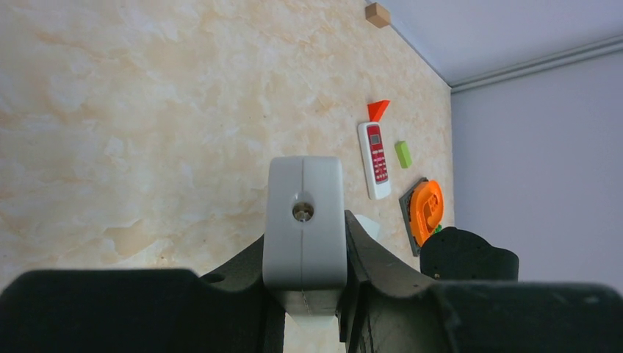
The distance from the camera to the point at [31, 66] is 23.3 centimeters.
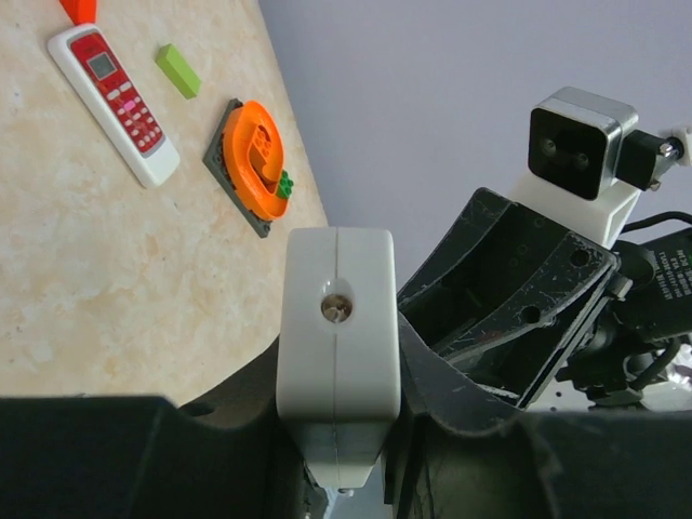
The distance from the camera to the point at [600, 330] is 28.5 centimeters.
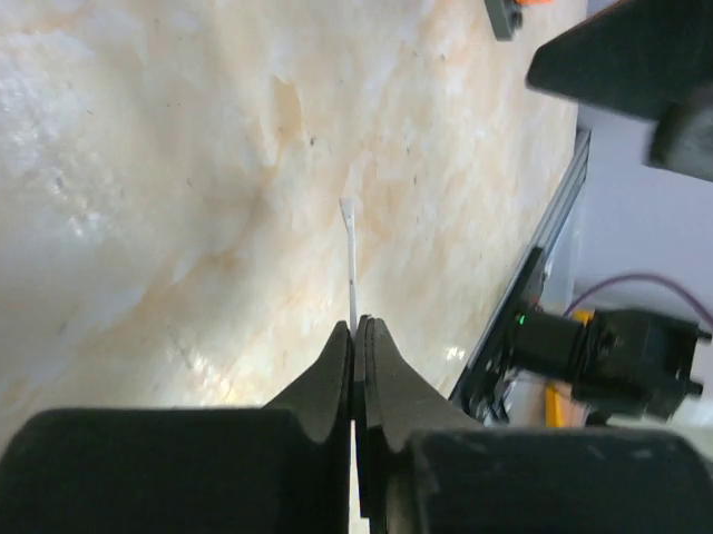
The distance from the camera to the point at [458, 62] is 25.4 centimeters.
